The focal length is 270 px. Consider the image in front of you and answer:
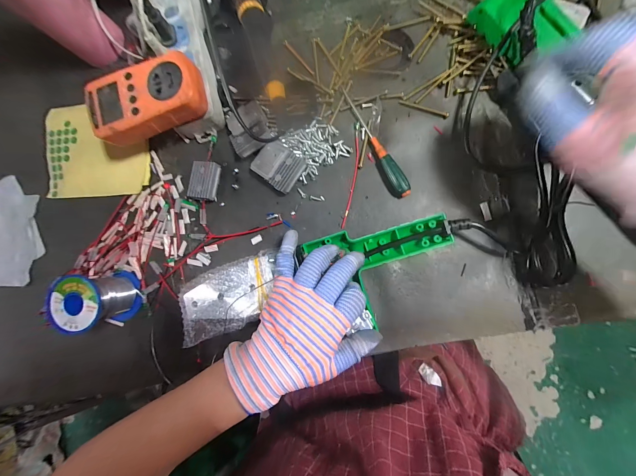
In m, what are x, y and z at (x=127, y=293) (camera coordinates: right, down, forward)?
(-0.244, 0.071, 0.344)

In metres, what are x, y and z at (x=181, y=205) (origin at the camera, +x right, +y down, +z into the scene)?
(-0.175, -0.042, 0.346)

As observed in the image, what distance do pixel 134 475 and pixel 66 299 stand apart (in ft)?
0.669

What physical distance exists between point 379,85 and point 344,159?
96 mm

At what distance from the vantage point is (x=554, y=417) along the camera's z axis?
0.958 meters

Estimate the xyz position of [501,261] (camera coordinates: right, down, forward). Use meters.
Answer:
(0.198, 0.026, 0.291)

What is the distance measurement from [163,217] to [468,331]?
0.392 m

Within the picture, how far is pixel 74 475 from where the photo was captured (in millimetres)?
233

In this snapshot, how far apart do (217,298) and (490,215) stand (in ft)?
1.049

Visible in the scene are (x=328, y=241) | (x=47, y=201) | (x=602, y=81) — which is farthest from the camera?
(x=47, y=201)

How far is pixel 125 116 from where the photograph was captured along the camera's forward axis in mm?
291

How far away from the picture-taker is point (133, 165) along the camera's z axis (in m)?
0.360

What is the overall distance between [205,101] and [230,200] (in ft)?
0.373

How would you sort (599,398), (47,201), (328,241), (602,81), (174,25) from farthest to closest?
(599,398) → (47,201) → (174,25) → (328,241) → (602,81)

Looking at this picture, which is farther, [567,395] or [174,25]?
[567,395]

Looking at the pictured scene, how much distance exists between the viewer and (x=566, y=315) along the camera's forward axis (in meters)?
0.281

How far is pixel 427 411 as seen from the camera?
0.261 m

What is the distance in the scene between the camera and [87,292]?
0.972ft

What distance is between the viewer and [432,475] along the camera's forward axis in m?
0.200

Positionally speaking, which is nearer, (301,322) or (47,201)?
(301,322)

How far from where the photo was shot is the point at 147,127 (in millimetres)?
303

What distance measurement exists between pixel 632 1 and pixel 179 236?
569mm

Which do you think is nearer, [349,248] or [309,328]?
[309,328]
